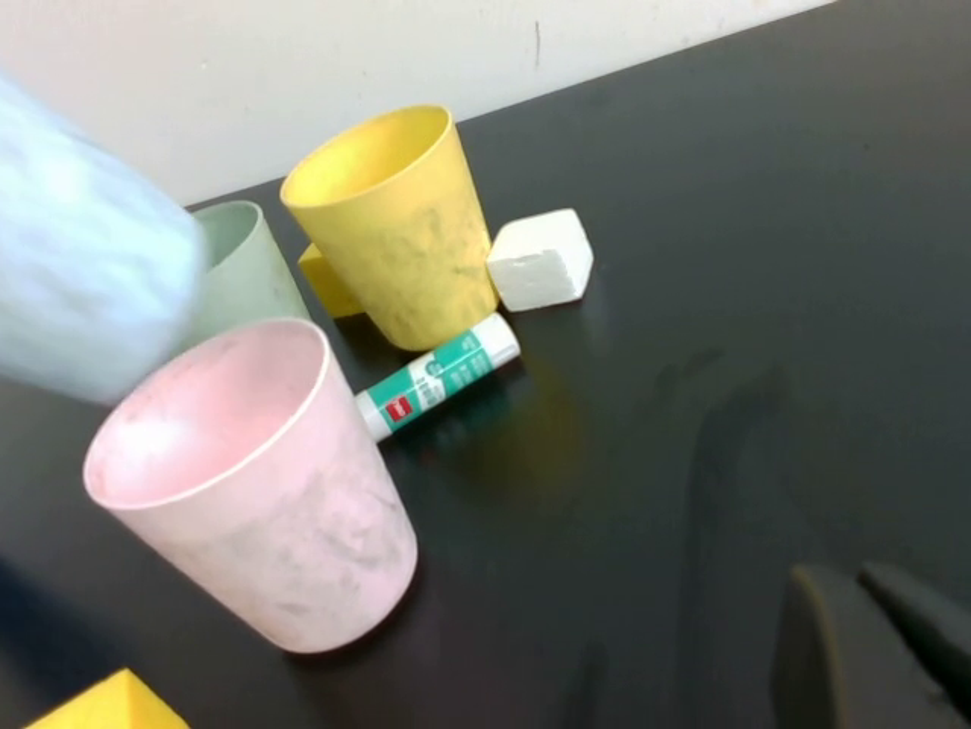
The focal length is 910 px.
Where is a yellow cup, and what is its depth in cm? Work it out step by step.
Pixel: (383, 198)
Endpoints: (338, 272), (474, 187)
Apparent size = sqrt((474 - 338)**2 + (272 - 187)**2) = 160 px
Real size ~ 6.5 cm
Distance from the camera = focal length * real size / apparent size = 910 * 6.5 / 160 = 37.0 cm
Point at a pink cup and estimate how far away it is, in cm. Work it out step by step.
Pixel: (237, 504)
Endpoints: (155, 549), (373, 446)
Apparent size = sqrt((373 - 155)**2 + (549 - 446)**2) = 241 px
Real size ~ 6.6 cm
Distance from the camera = focal length * real size / apparent size = 910 * 6.6 / 241 = 24.9 cm
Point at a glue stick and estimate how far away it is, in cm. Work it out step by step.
Pixel: (463, 360)
Endpoints: (424, 354), (449, 396)
Apparent size = sqrt((449 - 424)**2 + (396 - 354)**2) = 49 px
Real size ~ 1.9 cm
Distance from the camera = focal length * real size / apparent size = 910 * 1.9 / 49 = 35.3 cm
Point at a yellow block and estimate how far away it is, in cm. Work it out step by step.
Pixel: (314, 277)
Endpoints: (302, 254), (350, 315)
Apparent size = sqrt((350 - 302)**2 + (315 - 254)**2) = 78 px
Real size ~ 3.8 cm
Distance from the camera = focal length * real size / apparent size = 910 * 3.8 / 78 = 44.3 cm
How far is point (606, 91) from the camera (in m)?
0.524
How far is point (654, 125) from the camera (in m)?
0.469
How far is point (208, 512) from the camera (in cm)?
23.6
